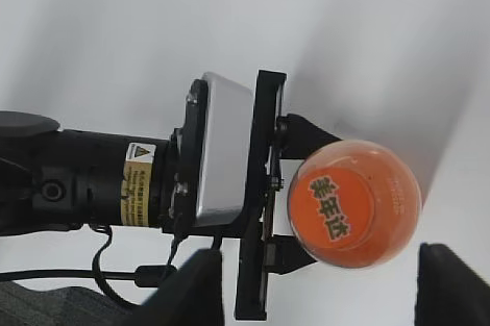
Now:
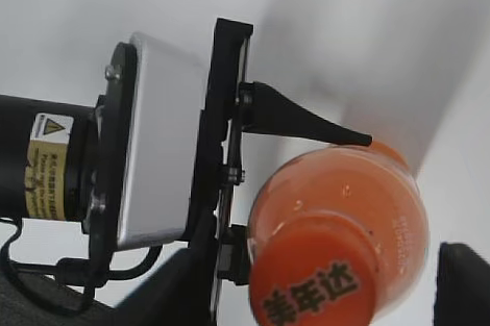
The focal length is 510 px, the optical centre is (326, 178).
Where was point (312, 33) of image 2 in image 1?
[334, 84]
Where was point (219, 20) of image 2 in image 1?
[260, 71]
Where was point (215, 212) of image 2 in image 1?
[261, 219]
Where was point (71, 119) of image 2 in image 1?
[154, 146]
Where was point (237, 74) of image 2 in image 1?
[275, 110]
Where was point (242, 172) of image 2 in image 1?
[281, 180]
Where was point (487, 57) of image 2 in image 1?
[479, 93]
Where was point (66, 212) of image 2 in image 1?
[149, 218]
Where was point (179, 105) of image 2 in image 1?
[237, 119]
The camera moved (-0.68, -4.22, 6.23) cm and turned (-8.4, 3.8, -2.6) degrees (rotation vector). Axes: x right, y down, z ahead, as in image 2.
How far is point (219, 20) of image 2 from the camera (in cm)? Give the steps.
Match in image 1: (260, 71)
Lens distortion: small
With the camera's turn undone = (260, 71) rotated by (8.4, -3.8, 2.6) degrees = (229, -16)
Shift in y = -16 - 20 = -36 px
Pixels from centre = -16 - 178 = -194 px
Depth = (focal length * move down - pixels from centre * move ahead) / shift = (510 * (-4.22) - (-194) * 6.23) / (-36) = (-2152.2 - (-1208.62)) / (-36) = -943.58 / (-36) = 26.2 cm
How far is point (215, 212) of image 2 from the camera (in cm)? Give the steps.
Match in image 1: (261, 219)
Lens distortion: small
With the camera's turn undone = (261, 219) rotated by (8.4, -3.8, 2.6) degrees = (226, 140)
Shift in y = 140 - 212 = -72 px
Pixels from centre = 140 - 178 = -38 px
Depth = (focal length * move down - pixels from centre * move ahead) / shift = (510 * (-4.22) - (-38) * 6.23) / (-72) = (-2152.2 - (-236.74)) / (-72) = -1915.46 / (-72) = 26.6 cm
